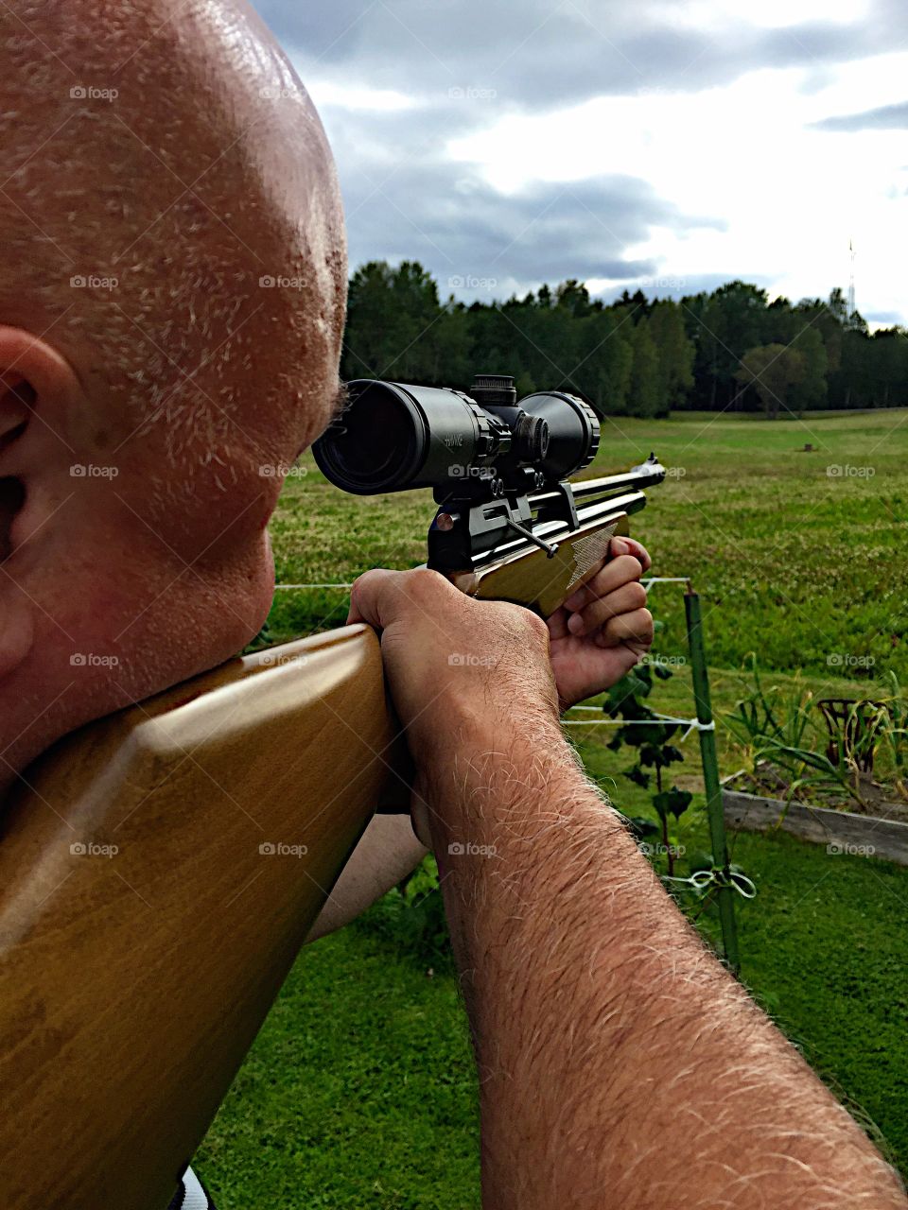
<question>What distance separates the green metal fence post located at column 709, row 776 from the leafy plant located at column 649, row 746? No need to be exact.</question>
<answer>0.4 metres</answer>
